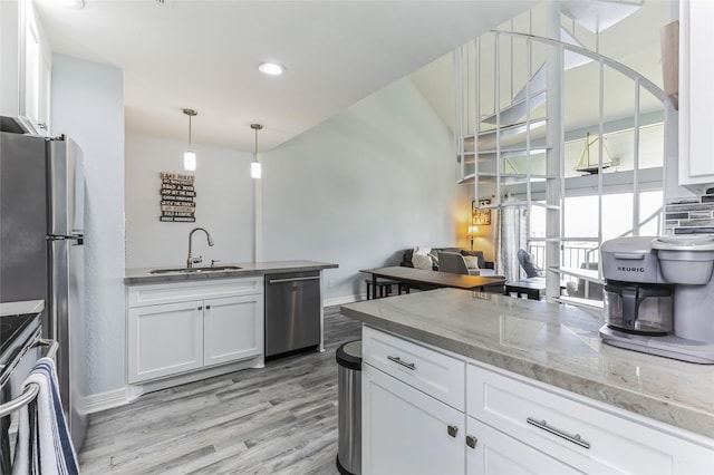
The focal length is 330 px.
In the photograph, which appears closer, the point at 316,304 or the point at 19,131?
the point at 19,131

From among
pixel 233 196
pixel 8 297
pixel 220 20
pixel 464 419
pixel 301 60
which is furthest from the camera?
pixel 233 196

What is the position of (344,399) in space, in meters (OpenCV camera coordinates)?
(-0.07, 0.84, 1.73)

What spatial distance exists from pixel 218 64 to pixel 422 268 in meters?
4.94

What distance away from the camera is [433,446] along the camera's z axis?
1179 mm

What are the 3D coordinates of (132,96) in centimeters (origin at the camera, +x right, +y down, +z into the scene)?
(-191, -120, 283)

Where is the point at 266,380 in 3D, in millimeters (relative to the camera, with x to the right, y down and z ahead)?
(-781, 1231, 2859)

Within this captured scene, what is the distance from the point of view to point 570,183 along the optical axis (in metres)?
6.41

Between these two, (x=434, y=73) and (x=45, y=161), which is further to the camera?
(x=434, y=73)

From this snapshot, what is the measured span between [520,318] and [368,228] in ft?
16.8

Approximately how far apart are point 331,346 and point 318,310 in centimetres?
55

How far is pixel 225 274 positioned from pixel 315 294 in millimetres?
938

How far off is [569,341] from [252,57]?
236 centimetres

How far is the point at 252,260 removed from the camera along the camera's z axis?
4.93 meters

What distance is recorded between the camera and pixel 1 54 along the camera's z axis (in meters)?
1.40

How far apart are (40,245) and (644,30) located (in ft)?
22.2

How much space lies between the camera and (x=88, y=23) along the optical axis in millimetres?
1877

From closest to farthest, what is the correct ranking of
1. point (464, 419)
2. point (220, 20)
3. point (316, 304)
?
point (464, 419), point (220, 20), point (316, 304)

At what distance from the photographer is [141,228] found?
403 centimetres

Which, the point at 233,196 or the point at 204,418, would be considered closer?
the point at 204,418

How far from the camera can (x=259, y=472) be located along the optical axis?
1765 millimetres

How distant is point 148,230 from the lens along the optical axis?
160 inches

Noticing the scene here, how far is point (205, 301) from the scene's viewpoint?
283 centimetres
